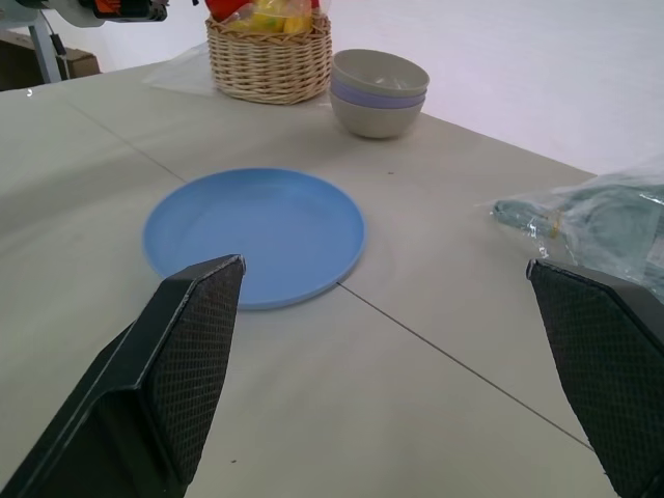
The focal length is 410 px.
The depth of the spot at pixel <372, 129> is 55.4 cm.
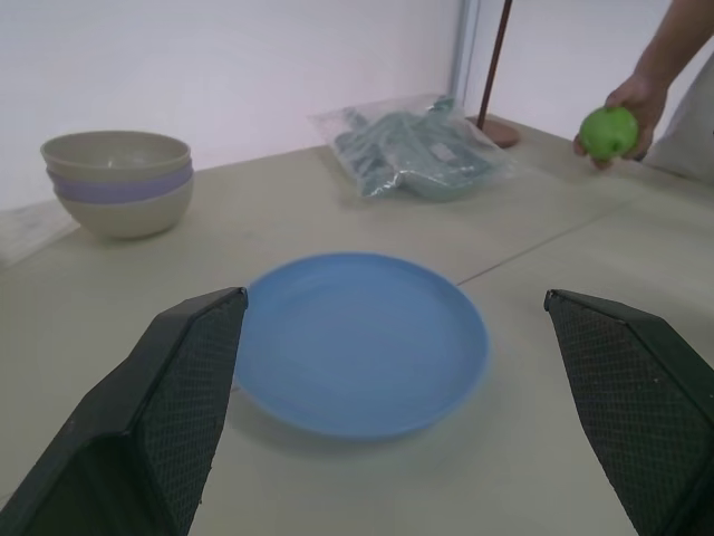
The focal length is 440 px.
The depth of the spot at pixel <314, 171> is 62.0 cm.
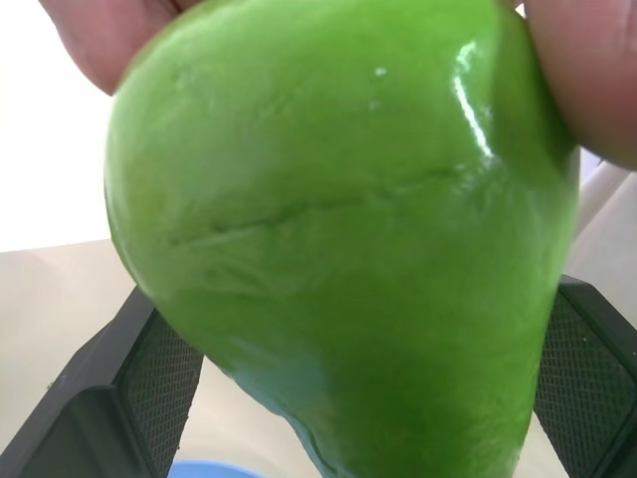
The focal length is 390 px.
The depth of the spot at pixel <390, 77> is 4.9 cm.
